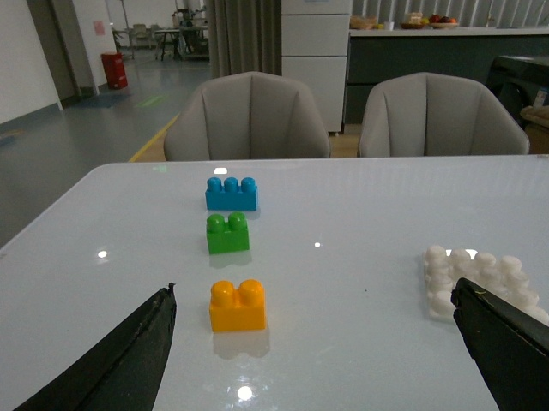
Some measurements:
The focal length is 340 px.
1. What is the direct line distance between the spot at (27, 347) and the spot at (425, 246) in mm?
approx. 560 mm
2. What's the camera depth reading for the spot at (27, 347) in mm?
approx. 395 mm
3. The spot at (425, 246) and the spot at (266, 136): which one is nearer to the camera?
the spot at (425, 246)
